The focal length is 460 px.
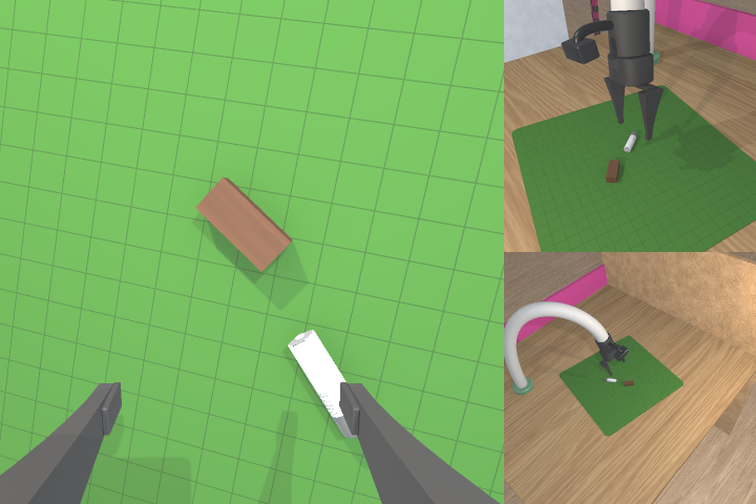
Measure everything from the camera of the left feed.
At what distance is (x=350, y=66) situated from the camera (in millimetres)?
209

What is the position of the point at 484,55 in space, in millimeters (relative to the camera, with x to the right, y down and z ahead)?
(99, -84, 201)

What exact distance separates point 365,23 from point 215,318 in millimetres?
153

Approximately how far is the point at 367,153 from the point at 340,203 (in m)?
0.025

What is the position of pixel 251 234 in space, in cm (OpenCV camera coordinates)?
(0.0, -0.8, 20.9)

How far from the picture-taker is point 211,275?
0.229 metres

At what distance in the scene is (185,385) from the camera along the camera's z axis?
237mm

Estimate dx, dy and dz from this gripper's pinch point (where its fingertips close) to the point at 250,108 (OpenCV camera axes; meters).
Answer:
(0.007, -0.116, 0.061)

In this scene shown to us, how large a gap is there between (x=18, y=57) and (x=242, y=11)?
0.387 ft

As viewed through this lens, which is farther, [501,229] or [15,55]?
[15,55]

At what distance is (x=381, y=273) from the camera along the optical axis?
0.712ft

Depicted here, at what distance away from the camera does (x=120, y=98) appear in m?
0.226

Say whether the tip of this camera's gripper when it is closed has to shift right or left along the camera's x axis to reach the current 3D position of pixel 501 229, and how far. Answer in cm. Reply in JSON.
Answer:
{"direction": "right", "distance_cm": 11.6}

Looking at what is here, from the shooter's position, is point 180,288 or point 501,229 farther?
point 180,288

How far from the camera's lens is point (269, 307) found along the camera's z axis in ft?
0.742

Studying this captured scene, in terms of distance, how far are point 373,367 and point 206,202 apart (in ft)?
0.364

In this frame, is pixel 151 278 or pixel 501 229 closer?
pixel 501 229

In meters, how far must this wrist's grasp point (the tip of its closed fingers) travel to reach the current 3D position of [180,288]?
0.086

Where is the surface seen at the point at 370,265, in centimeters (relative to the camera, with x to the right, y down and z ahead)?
(5.5, 0.7, 21.7)

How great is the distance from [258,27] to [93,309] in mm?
162

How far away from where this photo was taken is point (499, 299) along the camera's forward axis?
211 mm

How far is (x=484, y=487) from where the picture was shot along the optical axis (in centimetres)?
22.1

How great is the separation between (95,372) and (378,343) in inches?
5.82

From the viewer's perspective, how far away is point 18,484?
9.3cm
